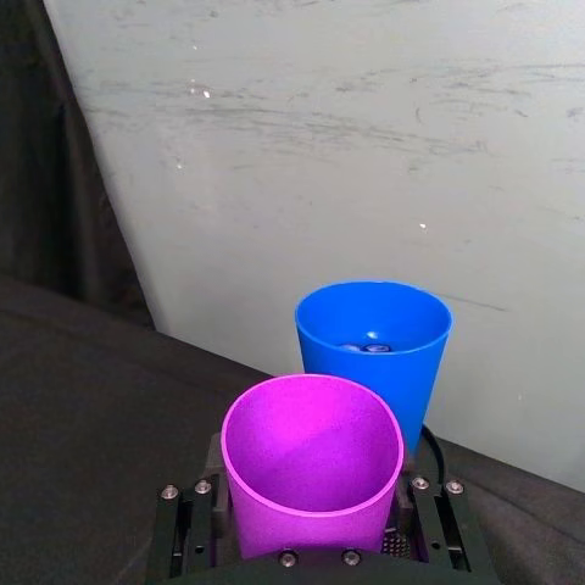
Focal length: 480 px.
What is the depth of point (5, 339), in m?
0.53
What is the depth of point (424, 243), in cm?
58.5
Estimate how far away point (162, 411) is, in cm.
41.2
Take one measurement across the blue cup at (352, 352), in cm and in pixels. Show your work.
Physical size ≈ 6.1 cm
Edges: (299, 337), (435, 376)
Size in pixels = √((435 - 299)² + (376 - 337)²) = 141 px
